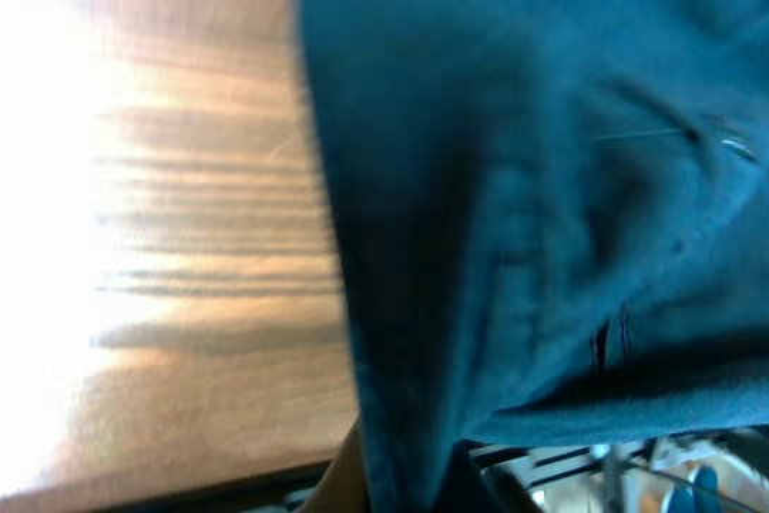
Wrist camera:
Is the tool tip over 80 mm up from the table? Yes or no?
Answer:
yes
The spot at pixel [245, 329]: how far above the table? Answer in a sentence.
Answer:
It's 0 mm up.
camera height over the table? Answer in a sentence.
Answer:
The camera is at 223 mm.
